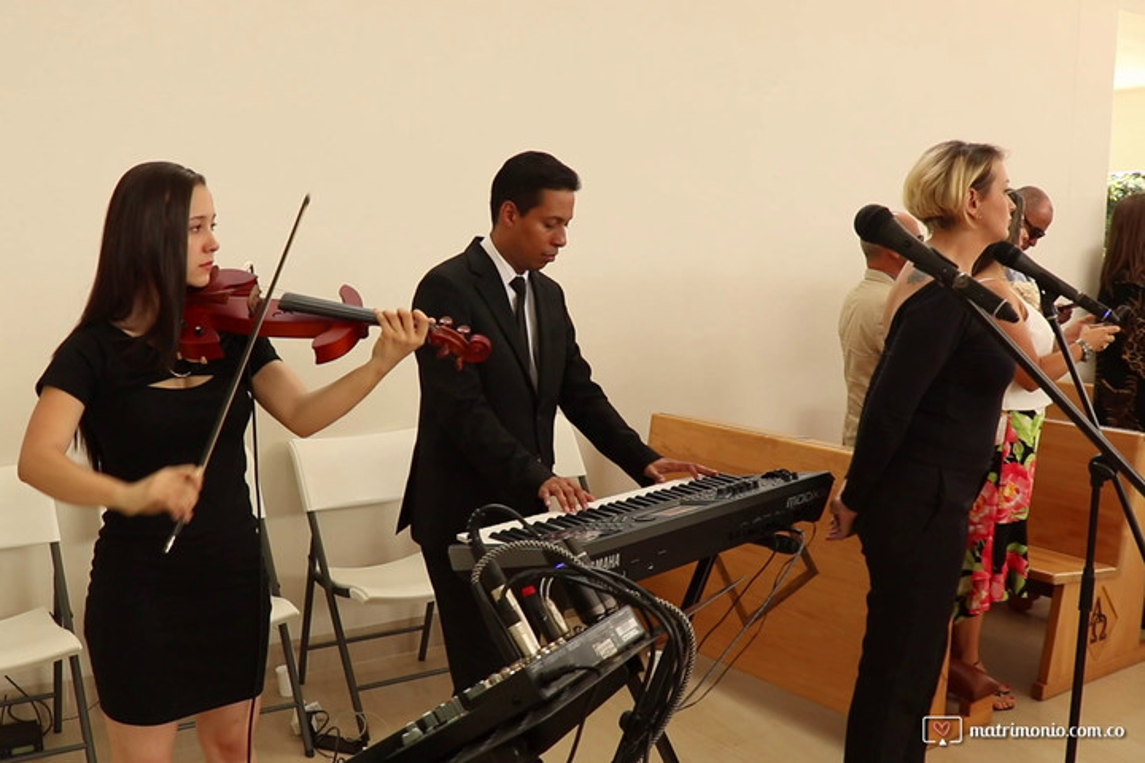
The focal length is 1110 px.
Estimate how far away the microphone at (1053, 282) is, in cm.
194.7
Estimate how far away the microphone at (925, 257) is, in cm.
174.1
